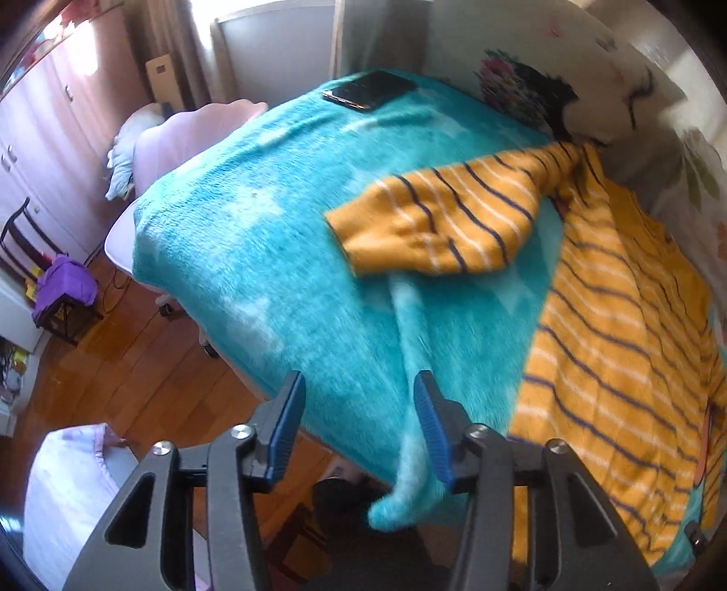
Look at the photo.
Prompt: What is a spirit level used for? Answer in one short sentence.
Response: A spirit level is used to check whether a surface is perfectly horizontal or vertical.

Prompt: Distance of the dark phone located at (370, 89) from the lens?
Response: ~32.2 centimetres

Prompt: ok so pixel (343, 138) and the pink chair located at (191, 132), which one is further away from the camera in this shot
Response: The pink chair located at (191, 132)

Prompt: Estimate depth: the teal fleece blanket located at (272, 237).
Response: ~20.7 centimetres

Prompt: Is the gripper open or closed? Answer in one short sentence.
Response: The gripper is open.

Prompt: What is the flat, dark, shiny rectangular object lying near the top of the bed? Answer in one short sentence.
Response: It is a phone.

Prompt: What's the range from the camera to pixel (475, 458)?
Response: ~6.5 centimetres

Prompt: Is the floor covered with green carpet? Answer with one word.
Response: No

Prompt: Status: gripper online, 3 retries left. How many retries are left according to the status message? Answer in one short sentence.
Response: There are 3 retries left.

